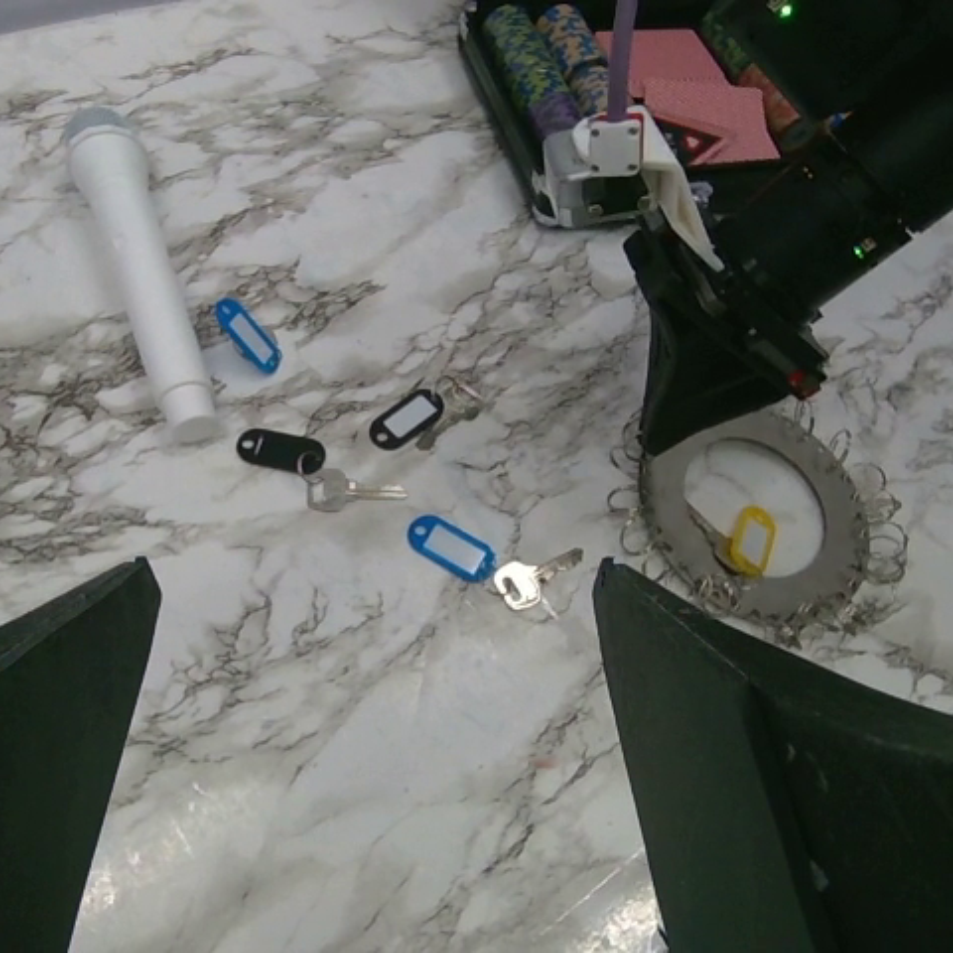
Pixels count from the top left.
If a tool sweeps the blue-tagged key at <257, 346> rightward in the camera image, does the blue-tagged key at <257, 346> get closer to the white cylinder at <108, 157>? no
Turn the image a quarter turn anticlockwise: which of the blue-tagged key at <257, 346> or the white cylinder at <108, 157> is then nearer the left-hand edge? the white cylinder
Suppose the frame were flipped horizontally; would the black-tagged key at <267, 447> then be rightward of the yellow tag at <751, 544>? yes
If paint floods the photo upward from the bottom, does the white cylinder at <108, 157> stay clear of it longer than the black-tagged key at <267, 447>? yes
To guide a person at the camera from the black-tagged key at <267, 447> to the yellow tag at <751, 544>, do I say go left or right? right
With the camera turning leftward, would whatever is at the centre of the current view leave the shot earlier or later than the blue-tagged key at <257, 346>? earlier
